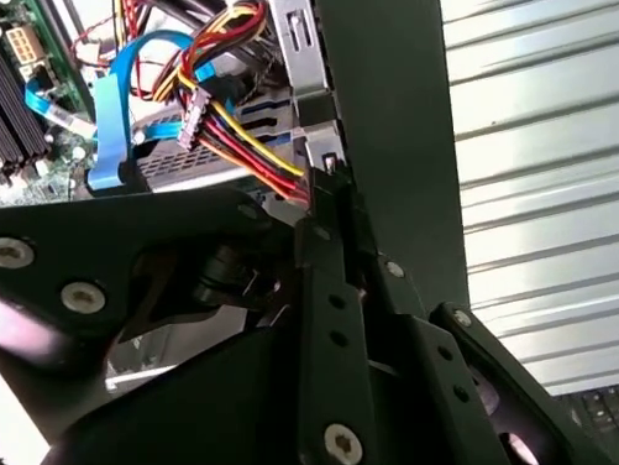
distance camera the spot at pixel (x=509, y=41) 0.317 metres
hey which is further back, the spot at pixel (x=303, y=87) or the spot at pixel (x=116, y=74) the spot at pixel (x=303, y=87)
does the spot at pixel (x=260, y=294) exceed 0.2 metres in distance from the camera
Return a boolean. false
